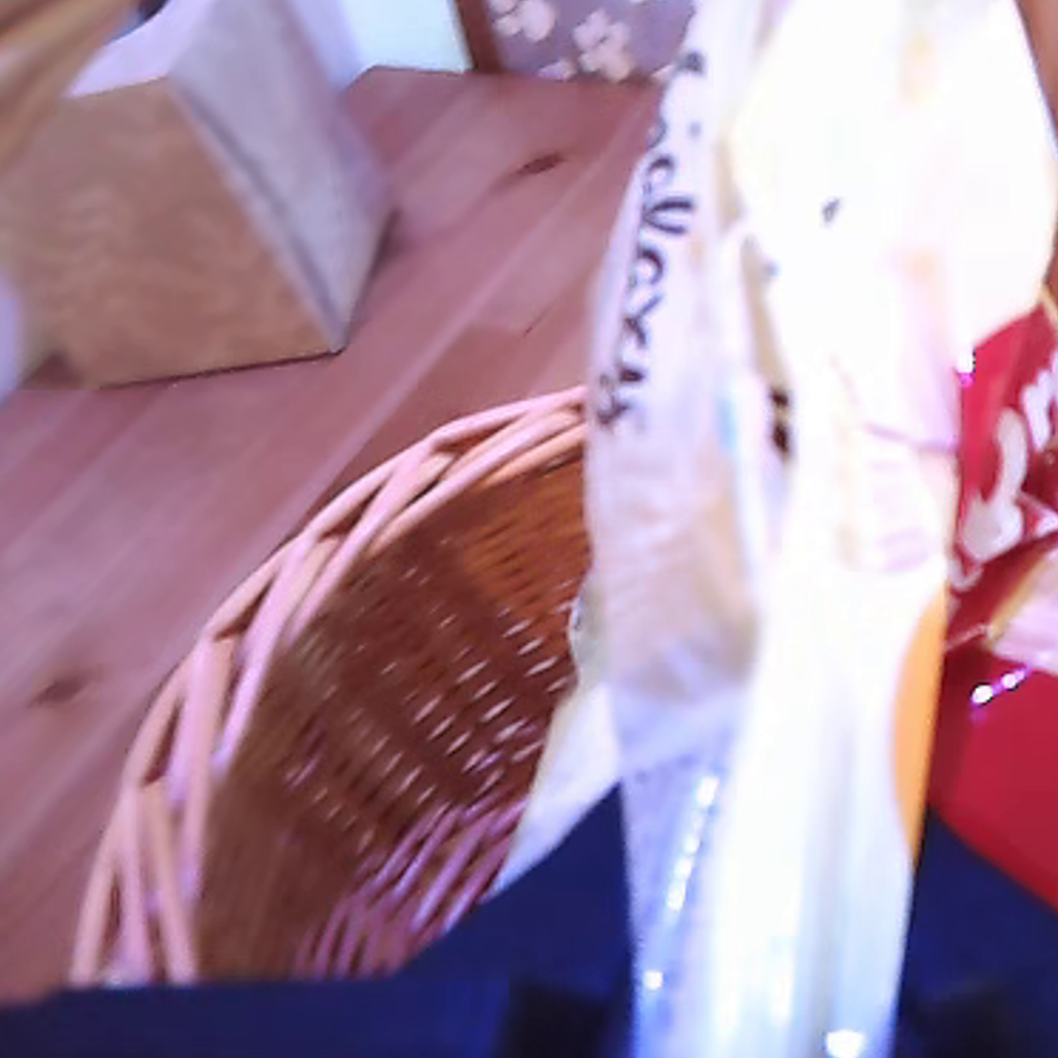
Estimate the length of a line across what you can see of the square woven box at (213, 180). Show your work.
Physical size ≈ 13.4 cm
Edge pixels: (16, 283), (342, 114)
Size in the image = √((342 − 16)² + (283 − 114)²) = 367 px
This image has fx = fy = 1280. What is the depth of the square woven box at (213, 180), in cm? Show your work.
Distance = focal length × physical size ÷ size in the image = 1280 × 13.4 ÷ 367 = 46.7 cm
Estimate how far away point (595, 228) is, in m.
0.510
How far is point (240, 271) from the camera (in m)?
0.463
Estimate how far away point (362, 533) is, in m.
0.248
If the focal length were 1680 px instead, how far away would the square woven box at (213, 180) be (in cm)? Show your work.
Distance = focal length × physical size ÷ size in the image = 1680 × 13.4 ÷ 367 = 61.3 cm
